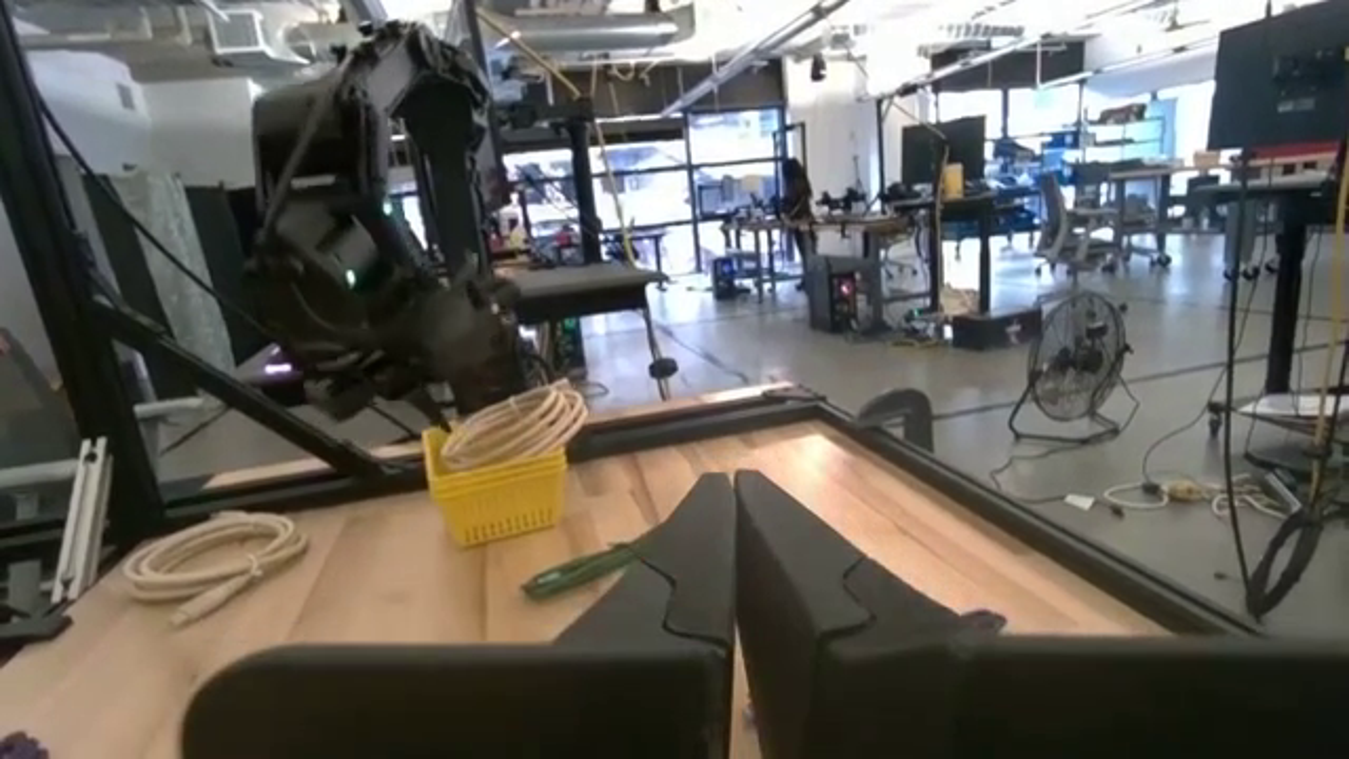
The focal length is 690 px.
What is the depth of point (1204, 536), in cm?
208.8
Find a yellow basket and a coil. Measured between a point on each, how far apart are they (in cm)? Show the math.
Yellow basket: at (498, 502), depth ≈ 58.4 cm
Coil: at (513, 422), depth ≈ 59.0 cm
Difference in the image plane ≈ 6.9 cm
Depth difference = 59.0 − 58.4 = 0.6 cm
Distance = √(difference in the image plane² + depth difference²) = √(6.9² + 0.6²) = 6.9 cm
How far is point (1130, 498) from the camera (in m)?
2.39
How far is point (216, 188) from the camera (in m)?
4.60
